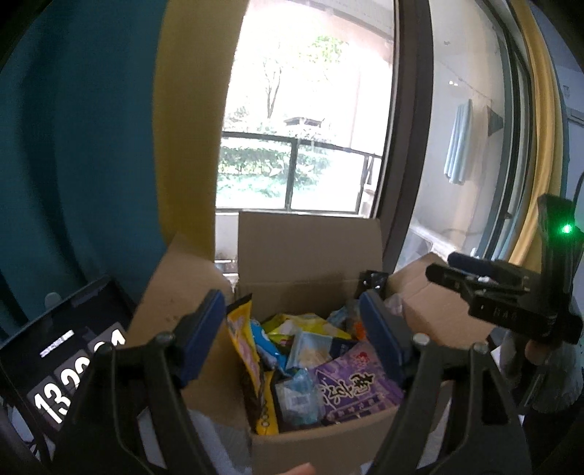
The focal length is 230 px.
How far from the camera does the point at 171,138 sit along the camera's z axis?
0.598 feet

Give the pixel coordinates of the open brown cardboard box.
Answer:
(321, 449)

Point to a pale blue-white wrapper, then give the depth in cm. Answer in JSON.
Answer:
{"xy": [310, 348], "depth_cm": 27.0}

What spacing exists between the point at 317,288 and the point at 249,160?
1.458 meters

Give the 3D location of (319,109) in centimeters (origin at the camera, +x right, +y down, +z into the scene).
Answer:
(25.5, -106.2, 164.7)

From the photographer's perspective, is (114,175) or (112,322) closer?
(114,175)

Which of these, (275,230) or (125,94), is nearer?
(125,94)

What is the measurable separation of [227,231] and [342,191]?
1057mm

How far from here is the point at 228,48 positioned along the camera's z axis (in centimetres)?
15.5

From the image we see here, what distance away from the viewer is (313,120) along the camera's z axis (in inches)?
65.94

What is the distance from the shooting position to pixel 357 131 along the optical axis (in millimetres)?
1830

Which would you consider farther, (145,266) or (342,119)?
(342,119)

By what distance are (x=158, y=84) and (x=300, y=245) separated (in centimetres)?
30.7

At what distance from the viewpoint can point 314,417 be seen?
188mm

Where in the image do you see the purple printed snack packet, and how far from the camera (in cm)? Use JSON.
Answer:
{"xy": [356, 383], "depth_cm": 22.1}

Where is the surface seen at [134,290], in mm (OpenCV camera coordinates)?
(-201, 70, 235)

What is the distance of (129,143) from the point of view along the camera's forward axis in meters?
0.143

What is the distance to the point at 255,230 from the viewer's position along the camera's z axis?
35.6 centimetres

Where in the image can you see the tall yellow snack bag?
(252, 361)

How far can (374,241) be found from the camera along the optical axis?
41.0cm

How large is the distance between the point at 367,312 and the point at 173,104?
0.226 m
